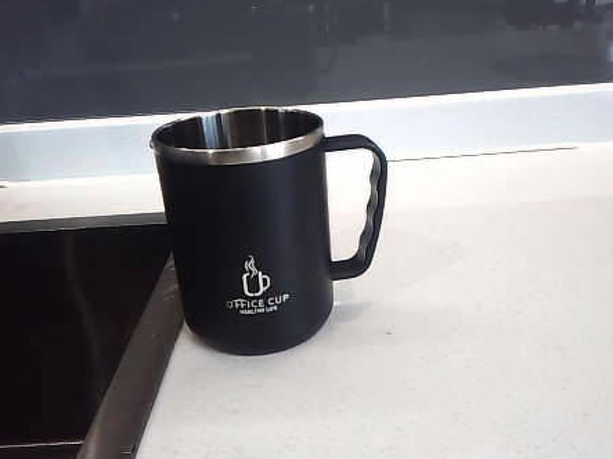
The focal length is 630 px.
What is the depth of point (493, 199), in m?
0.50
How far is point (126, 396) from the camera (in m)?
0.29
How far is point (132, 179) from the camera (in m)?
0.60
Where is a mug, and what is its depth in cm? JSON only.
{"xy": [248, 231], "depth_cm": 29.0}
